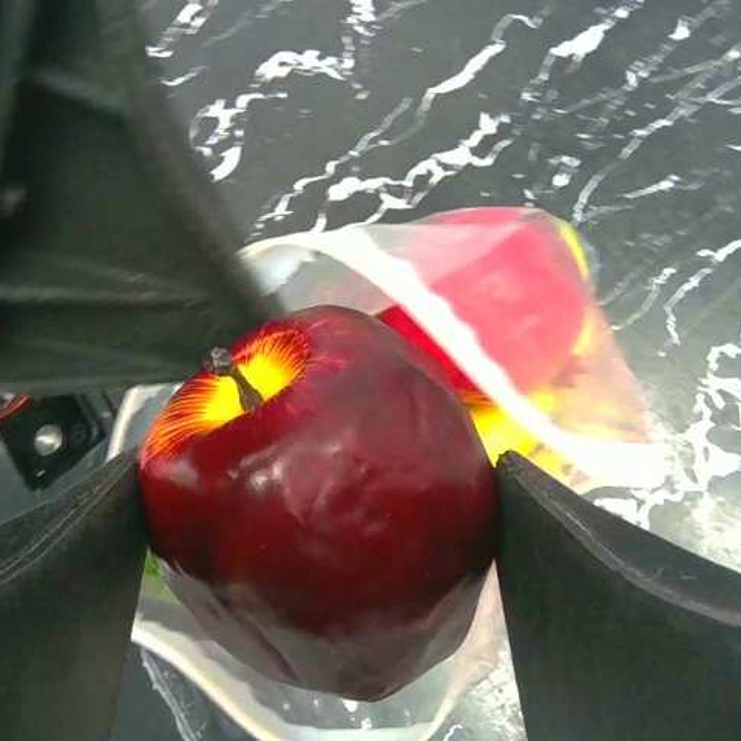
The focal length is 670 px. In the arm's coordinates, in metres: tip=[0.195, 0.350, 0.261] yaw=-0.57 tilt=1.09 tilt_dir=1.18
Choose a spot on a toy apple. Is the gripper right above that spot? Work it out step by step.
Toy apple: pixel (294, 463)
Where the gripper would land: (323, 463)
Gap right in the picture ≈ 0.009 m (measured parallel to the ground, though from here the point appears left of the landing spot)
Gap up in the picture ≈ -0.003 m
Picture right, in the arm's axes = (cos(yaw), sin(yaw)) = (cos(-0.57), sin(-0.57)) = (0.842, -0.540)
Picture up, in the arm's axes = (-sin(yaw), cos(yaw)) = (0.540, 0.842)
Move = gap right × picture right + gap up × picture up = 0.009 × (0.842, -0.540) + (-0.003) × (0.540, 0.842) = (0.006, -0.007) m
New position = tip + move = (0.195, 0.350) + (0.006, -0.007) = (0.201, 0.343) m
Length of the move = √(0.006² + (-0.007)²) = 0.009 m
Lined up (within 0.02 m)? 0.009 < 0.02, so yes
